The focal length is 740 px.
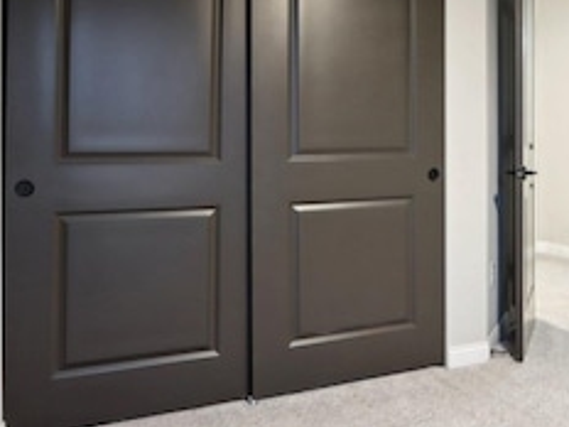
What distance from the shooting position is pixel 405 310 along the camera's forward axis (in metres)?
3.44

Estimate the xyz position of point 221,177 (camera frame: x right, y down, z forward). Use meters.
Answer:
(-0.23, -0.15, 3.12)

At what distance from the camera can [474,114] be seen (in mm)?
3438

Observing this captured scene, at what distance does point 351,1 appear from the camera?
10.5 ft

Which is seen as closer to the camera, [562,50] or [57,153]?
[57,153]

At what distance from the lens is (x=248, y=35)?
3078 mm

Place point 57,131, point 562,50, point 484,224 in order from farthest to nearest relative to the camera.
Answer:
point 562,50 → point 484,224 → point 57,131

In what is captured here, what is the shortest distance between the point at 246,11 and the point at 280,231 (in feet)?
3.03

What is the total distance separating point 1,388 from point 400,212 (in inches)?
64.3

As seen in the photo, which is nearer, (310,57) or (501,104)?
(310,57)

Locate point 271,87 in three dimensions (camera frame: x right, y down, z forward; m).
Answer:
(-0.04, -0.53, 3.13)

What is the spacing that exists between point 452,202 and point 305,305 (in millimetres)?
828

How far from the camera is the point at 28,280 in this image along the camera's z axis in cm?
296

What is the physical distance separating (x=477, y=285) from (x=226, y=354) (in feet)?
3.93

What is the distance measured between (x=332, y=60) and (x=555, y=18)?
360 cm

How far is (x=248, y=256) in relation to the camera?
319 cm

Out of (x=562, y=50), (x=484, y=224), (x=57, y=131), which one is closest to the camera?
(x=57, y=131)

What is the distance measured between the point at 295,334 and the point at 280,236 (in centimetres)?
43

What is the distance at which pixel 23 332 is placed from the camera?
2976 millimetres

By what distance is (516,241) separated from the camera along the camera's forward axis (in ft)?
11.1

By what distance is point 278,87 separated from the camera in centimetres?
314

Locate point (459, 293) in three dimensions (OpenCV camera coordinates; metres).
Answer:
(0.84, 0.38, 3.50)

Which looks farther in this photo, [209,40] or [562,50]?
[562,50]
